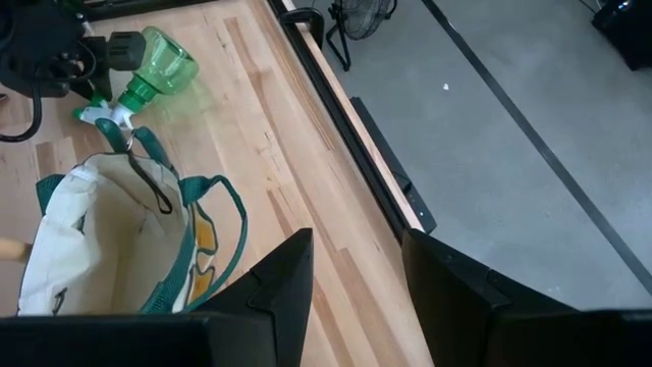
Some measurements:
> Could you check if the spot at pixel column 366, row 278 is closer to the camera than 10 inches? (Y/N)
N
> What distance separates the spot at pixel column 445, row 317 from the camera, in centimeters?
approx. 7.6 centimeters
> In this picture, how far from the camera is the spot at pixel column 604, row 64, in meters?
approx. 2.084 meters
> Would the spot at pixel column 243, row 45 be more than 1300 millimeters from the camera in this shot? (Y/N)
N
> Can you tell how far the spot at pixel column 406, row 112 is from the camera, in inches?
approx. 66.3 inches
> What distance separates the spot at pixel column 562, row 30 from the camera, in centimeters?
approx. 217.8 centimeters
